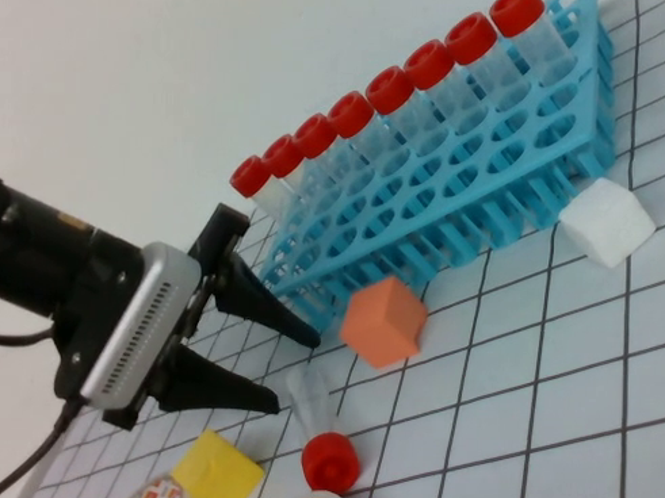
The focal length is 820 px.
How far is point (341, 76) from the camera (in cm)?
70.8
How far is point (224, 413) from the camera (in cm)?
59.4
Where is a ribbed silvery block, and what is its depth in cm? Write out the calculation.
Location: (132, 328)
Opposite edges: (107, 409), (177, 249)
Span in pixels = √((177 - 107)² + (409 - 249)²) = 175 px
Physical span ≈ 8.6 cm
Distance from the camera = focal length · physical span / span in pixels = 820 · 8.6 / 175 = 40.3 cm
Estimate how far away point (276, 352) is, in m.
0.600
